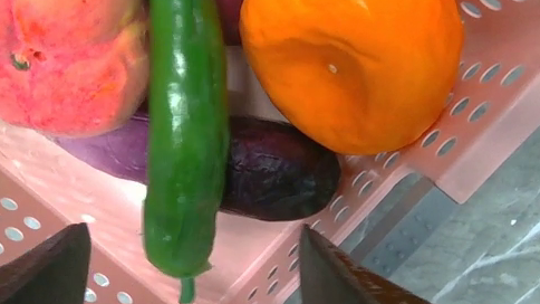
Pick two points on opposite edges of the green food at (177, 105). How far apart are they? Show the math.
Actual span ≈ 2.7 cm
Opposite edges: (149, 107), (227, 103)
Apparent span = √((227 − 149)² + (107 − 103)²) = 78 px
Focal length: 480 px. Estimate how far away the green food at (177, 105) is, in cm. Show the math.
Depth = focal length × actual span ÷ apparent span = 480 × 2.7 ÷ 78 = 16.6 cm
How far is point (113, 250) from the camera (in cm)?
25.8
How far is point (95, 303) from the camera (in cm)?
22.3
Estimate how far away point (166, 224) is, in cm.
17.7
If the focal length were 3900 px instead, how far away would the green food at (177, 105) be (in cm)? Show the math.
Depth = focal length × actual span ÷ apparent span = 3900 × 2.7 ÷ 78 = 135.0 cm
